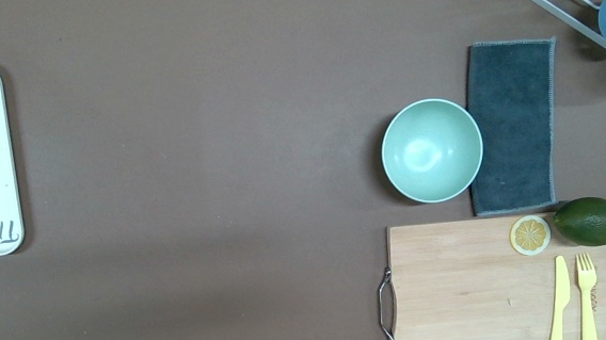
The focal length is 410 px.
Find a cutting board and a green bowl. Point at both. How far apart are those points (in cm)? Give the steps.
Cutting board: at (475, 301), depth ≈ 60.2 cm
Green bowl: at (432, 148), depth ≈ 57.1 cm
Gap across the image ≈ 22.9 cm
Depth gap = 60.2 - 57.1 = 3.1 cm
Total distance = √(gap across the image² + depth gap²) = √(22.9² + 3.1²) = 23.1 cm
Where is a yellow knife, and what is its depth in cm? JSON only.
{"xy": [562, 285], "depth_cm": 60.1}
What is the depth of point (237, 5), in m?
0.555
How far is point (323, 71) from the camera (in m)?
0.569
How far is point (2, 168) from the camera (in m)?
0.568
